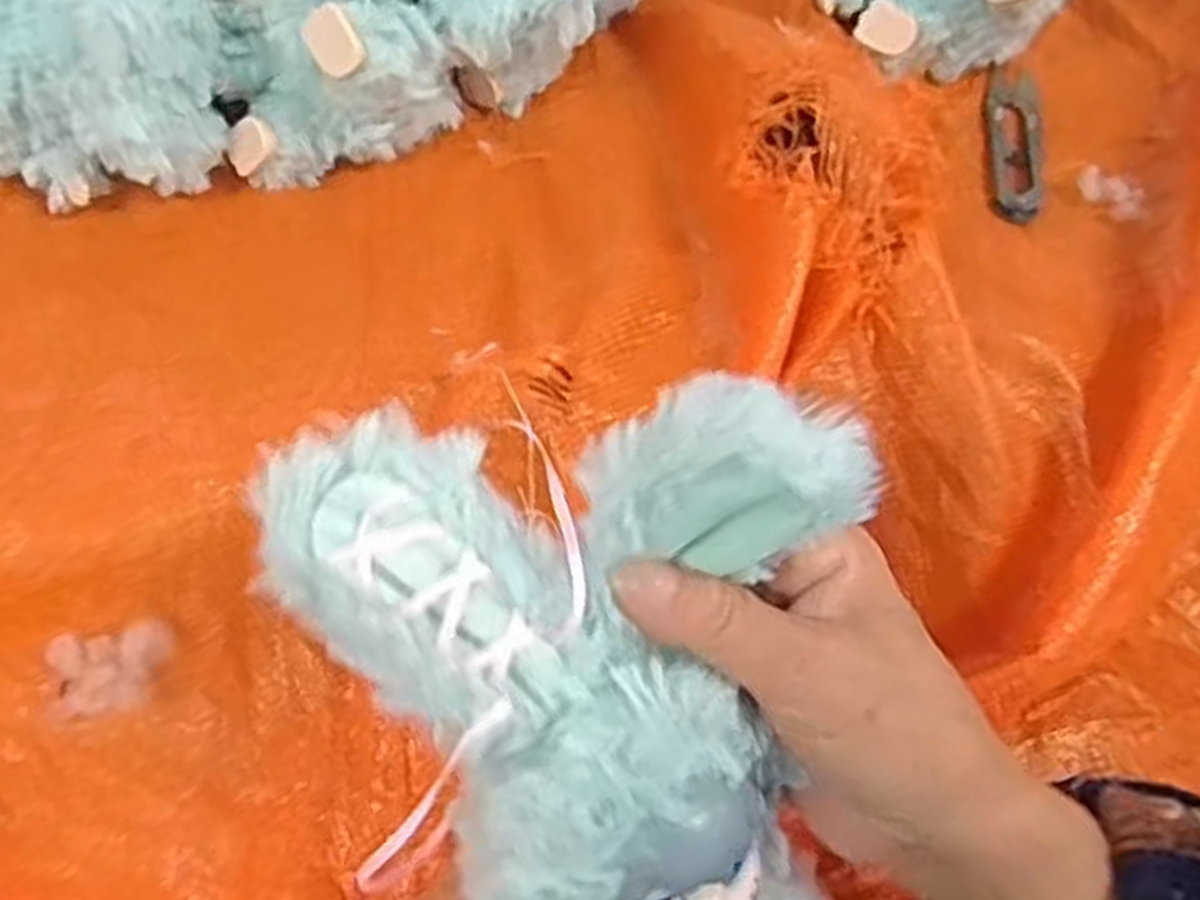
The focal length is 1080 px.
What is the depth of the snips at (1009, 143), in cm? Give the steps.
Opposite edges: (1010, 63), (1018, 225)
True size ~ 7.5 cm
Apparent size = sqrt((1018 - 1010)**2 + (225 - 63)**2) = 162 px
Depth = focal length * true size / apparent size = 1080 * 7.5 / 162 = 50.0 cm
